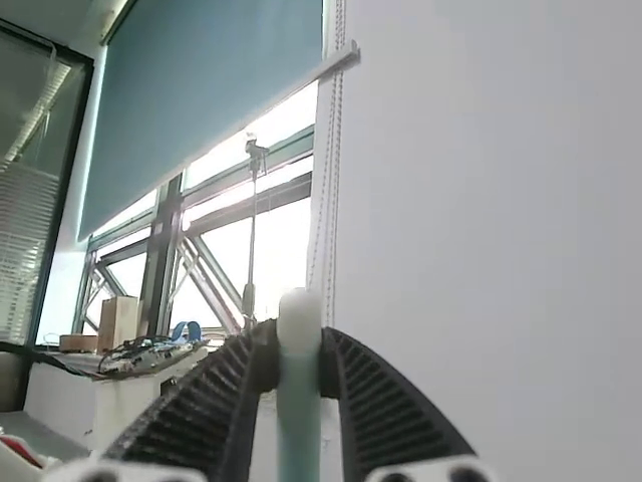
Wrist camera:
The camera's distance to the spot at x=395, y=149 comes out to 0.665 m.
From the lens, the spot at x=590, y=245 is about 0.449 m away.
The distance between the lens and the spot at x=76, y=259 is 2.444 m.
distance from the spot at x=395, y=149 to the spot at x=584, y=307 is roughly 0.336 m
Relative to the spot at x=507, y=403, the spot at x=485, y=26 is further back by 0.112 m.
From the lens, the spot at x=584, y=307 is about 0.442 m away.
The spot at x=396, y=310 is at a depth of 0.609 m.
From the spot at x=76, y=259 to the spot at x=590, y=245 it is 2.569 m.
